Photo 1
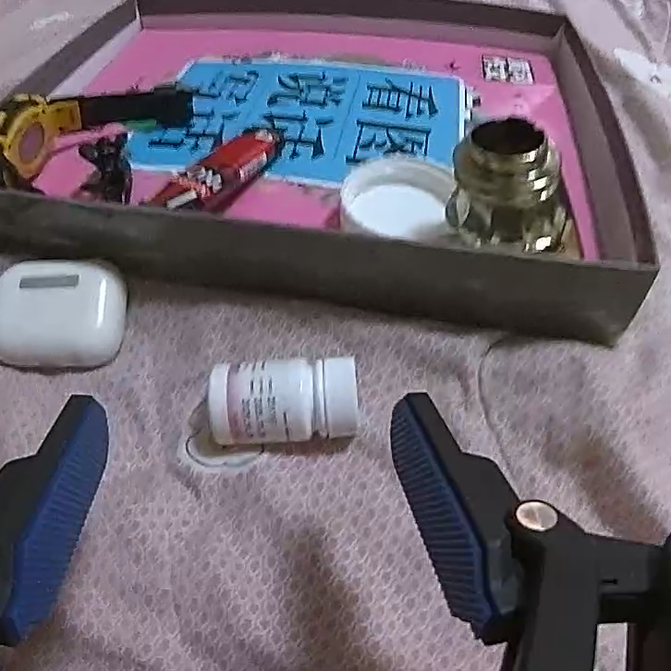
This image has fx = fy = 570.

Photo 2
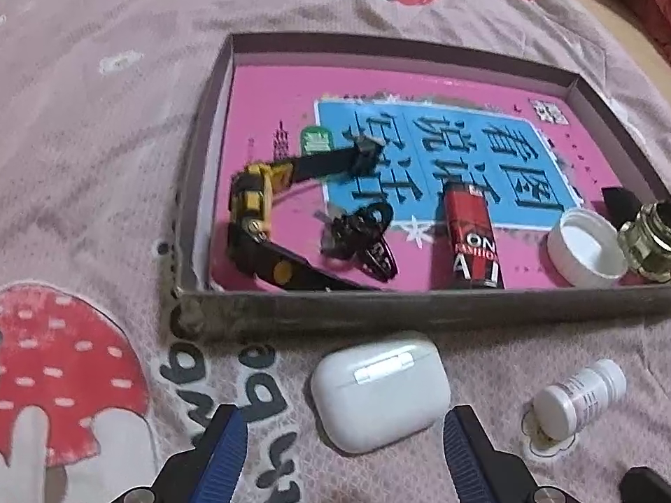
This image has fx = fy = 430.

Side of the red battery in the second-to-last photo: left.
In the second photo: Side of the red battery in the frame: right.
